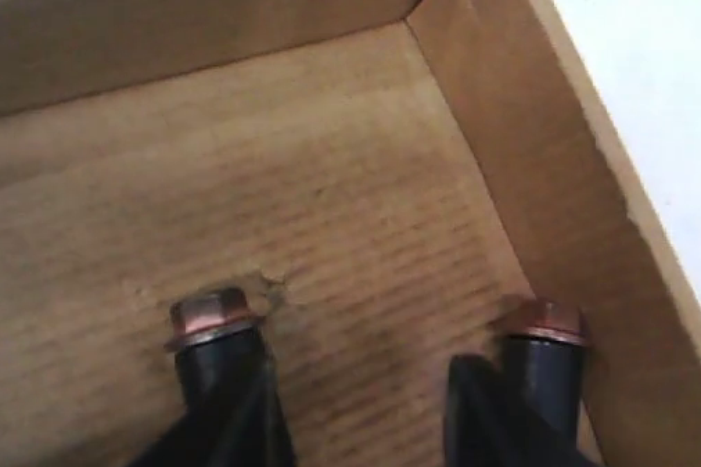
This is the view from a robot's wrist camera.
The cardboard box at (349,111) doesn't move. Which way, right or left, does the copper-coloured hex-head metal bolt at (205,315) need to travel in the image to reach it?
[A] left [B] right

[B]

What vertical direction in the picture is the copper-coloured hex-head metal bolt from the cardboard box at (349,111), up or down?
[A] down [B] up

[A]

